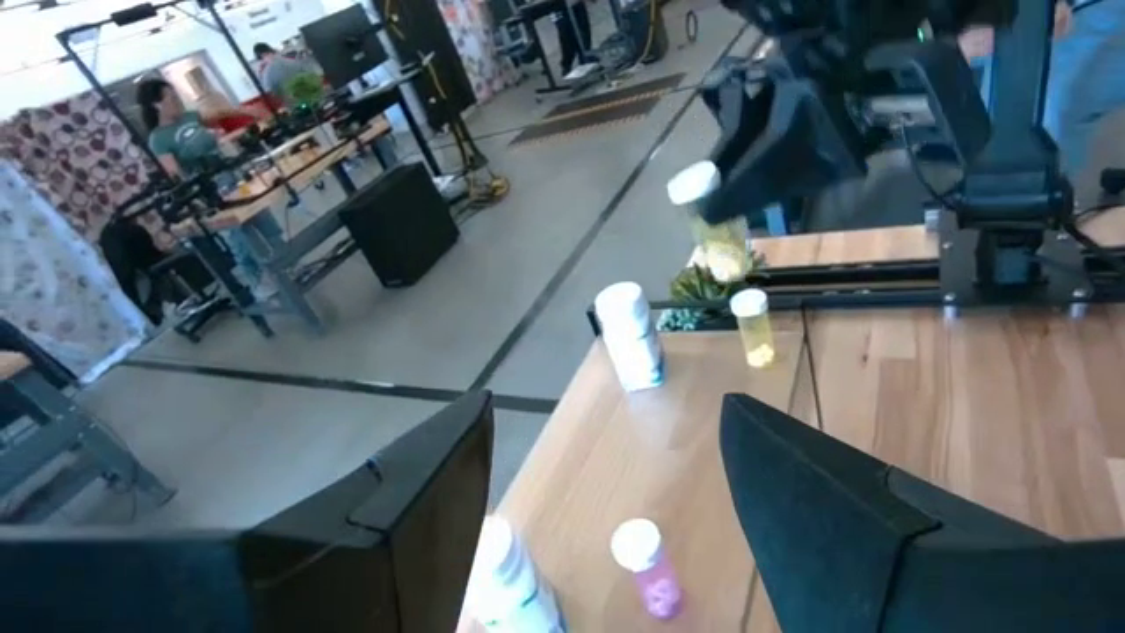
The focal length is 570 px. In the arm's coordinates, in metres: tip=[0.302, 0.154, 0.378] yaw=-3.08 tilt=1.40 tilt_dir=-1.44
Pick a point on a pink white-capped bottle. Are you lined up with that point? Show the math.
Pink white-capped bottle: pixel (635, 544)
Where the gripper would land if it went straight down: below the picture
Offset right in the picture ≈ -0.042 m
Offset up in the picture ≈ 0.116 m
Picture right, in the arm's axes = (cos(yaw), sin(yaw)) = (cos(-3.08), sin(-3.08)) = (-0.998, -0.062)
Picture up, in the arm's axes = (-sin(yaw), cos(yaw)) = (0.062, -0.998)
Move = offset right × picture right + offset up × picture up = -0.042 × (-0.998, -0.062) + 0.116 × (0.062, -0.998) = (0.049, -0.113) m
New position = tip + move = (0.302, 0.154) + (0.049, -0.113) = (0.351, 0.041) m
Length of the move = √(0.049² + (-0.113)²) = 0.123 m
Lined up (within 0.02 m)? 0.123 ≥ 0.02, so no
